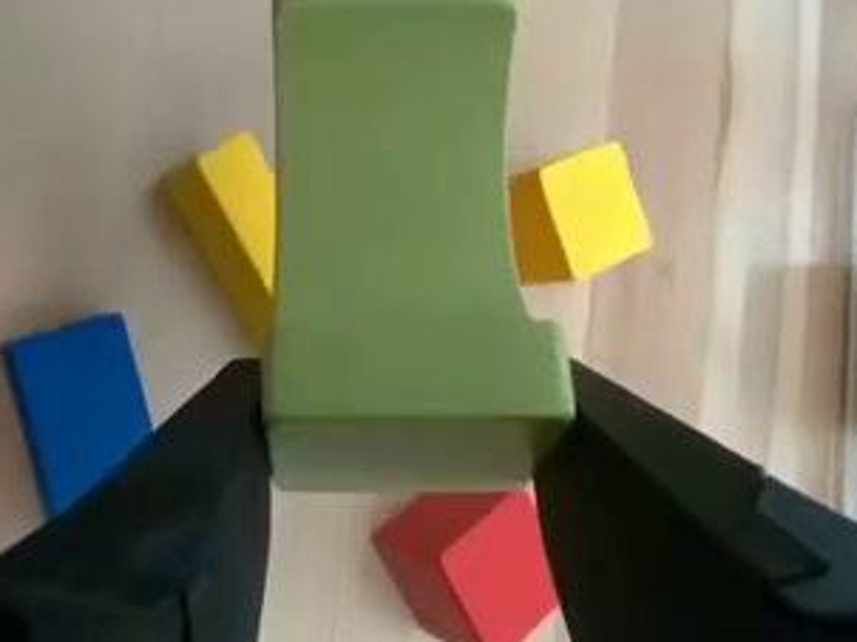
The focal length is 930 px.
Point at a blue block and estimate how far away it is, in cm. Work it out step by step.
Position in the image: (72, 370)
Edge pixels: (23, 430), (144, 397)
Span in the image = sqrt((144 - 23)**2 + (430 - 397)**2) = 125 px
True span ~ 2.5 cm
Distance = focal length * true span / span in the image = 930 * 2.5 / 125 = 18.6 cm
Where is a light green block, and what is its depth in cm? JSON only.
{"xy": [418, 393], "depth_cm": 8.6}
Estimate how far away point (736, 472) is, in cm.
7.3
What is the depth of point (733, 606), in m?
0.061
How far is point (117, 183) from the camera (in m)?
0.212
